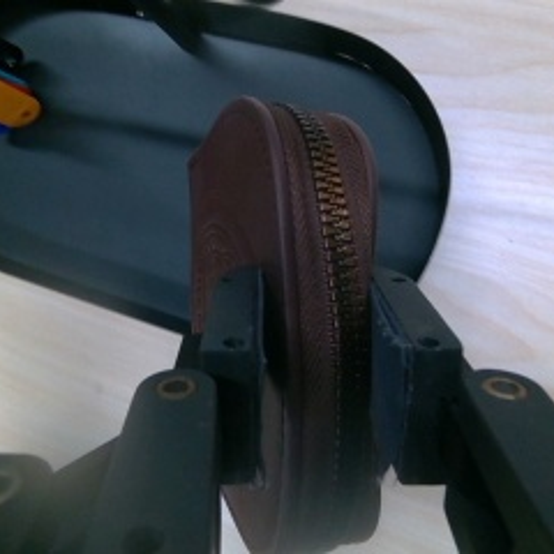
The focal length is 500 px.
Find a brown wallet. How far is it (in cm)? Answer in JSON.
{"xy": [285, 178], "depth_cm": 9.8}
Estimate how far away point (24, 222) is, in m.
0.28
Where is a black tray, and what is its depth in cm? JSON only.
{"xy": [51, 201], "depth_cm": 27.9}
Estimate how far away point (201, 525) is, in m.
0.05
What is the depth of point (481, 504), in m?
0.06
